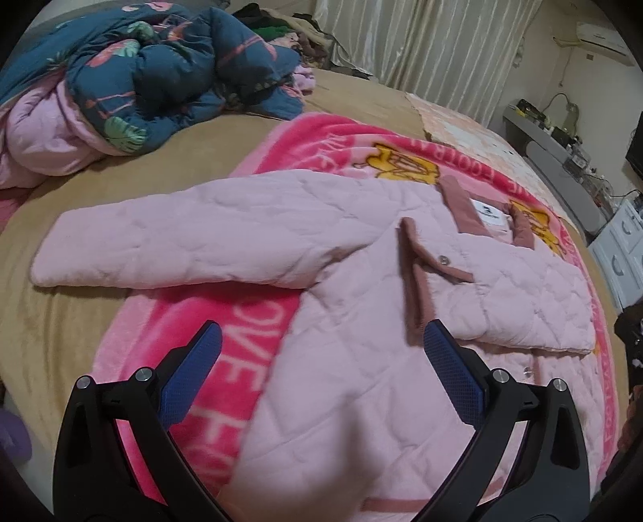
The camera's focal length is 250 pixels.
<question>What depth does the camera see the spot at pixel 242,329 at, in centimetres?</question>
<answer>Maybe 21.3 centimetres.</answer>
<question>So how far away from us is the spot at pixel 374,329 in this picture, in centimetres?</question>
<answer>Roughly 20.6 centimetres from the viewpoint.</answer>
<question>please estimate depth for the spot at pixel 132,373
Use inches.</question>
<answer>Somewhere near 5.8 inches.</answer>
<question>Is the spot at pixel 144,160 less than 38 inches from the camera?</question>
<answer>Yes</answer>
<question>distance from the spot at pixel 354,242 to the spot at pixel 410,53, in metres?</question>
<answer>Around 2.571 metres, point to point.</answer>
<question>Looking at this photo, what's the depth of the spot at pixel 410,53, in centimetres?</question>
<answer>Estimated at 169.1 centimetres.</answer>
